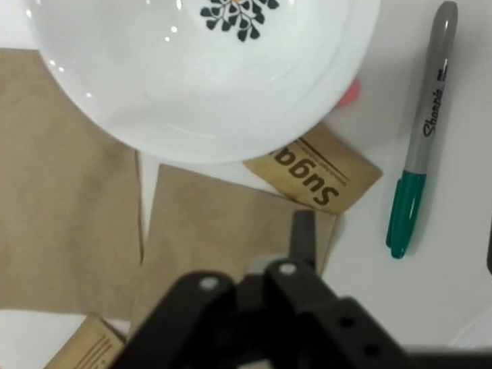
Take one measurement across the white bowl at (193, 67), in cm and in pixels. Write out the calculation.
Actual span ≈ 13.6 cm
Opposite edges: (40, 51), (366, 51)
Span in the image = 366 − 40 = 326 px
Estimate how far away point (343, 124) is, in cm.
27.0
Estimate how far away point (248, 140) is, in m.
0.216
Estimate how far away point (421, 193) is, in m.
0.268
